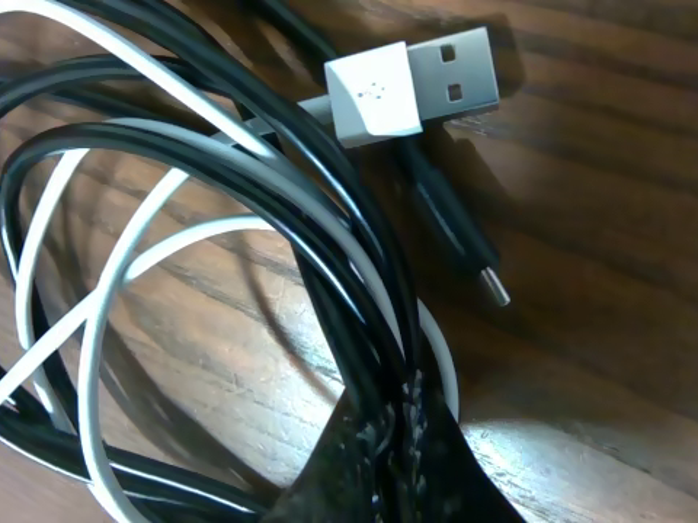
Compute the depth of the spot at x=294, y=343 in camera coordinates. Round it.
11 centimeters
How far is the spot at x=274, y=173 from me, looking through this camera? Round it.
8 centimeters
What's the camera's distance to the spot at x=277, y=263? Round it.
10 centimeters
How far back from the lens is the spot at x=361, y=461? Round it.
7 centimeters
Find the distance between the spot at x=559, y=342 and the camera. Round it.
8 centimeters
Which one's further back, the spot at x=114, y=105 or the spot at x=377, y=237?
The spot at x=114, y=105
